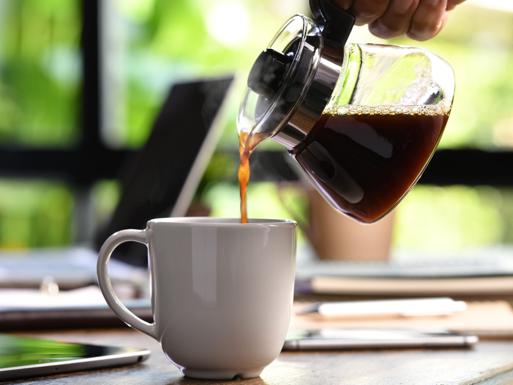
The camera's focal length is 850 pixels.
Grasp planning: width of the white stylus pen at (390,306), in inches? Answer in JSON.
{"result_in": 0.4}
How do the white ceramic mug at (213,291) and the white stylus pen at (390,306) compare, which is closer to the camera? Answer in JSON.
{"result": "white ceramic mug"}
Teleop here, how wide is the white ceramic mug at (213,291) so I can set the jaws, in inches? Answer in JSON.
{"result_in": 4.5}
